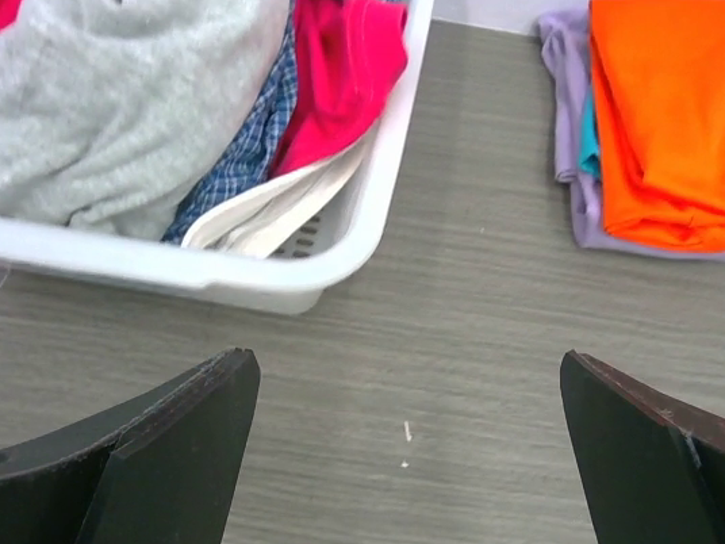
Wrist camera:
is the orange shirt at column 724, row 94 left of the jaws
No
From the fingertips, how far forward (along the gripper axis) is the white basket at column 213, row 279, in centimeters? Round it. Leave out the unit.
5
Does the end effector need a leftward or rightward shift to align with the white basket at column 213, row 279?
left
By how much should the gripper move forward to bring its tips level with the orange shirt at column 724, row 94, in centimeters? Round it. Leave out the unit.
26
